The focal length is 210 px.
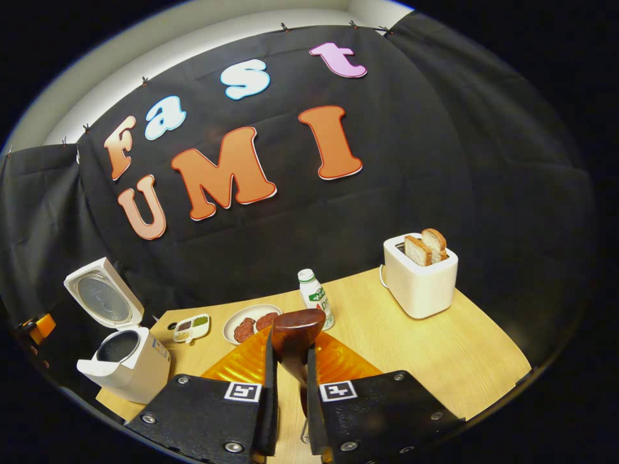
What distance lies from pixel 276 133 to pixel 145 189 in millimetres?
661

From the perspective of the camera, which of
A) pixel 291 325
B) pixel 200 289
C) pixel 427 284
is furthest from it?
pixel 200 289

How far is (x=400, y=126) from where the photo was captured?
2.137 ft

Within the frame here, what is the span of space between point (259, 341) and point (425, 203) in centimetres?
82.8

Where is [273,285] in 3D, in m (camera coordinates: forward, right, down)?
(0.847, -0.150, 0.259)

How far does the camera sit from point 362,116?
0.65m

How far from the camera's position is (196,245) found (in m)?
0.80

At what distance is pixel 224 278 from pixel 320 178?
63.1cm

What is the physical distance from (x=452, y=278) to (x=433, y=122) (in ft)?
2.37

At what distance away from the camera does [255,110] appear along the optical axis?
63.3 centimetres

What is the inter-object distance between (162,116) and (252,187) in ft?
2.02

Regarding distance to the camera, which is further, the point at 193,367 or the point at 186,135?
the point at 186,135

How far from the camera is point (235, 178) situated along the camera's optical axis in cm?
71.1

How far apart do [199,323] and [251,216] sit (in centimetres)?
51.2

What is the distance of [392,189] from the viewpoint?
2.382 feet

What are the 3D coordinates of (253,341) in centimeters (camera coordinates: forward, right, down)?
(11.0, -3.4, 7.9)

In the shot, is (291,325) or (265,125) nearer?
(291,325)

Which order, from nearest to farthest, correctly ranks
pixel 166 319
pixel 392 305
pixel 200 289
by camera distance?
pixel 392 305, pixel 166 319, pixel 200 289

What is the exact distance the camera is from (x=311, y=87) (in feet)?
2.00

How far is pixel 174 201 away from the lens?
733mm

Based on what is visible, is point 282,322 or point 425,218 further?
point 425,218

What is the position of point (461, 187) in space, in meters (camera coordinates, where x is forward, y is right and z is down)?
(0.708, 0.678, -0.221)

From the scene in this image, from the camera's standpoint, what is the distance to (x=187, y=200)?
732 mm
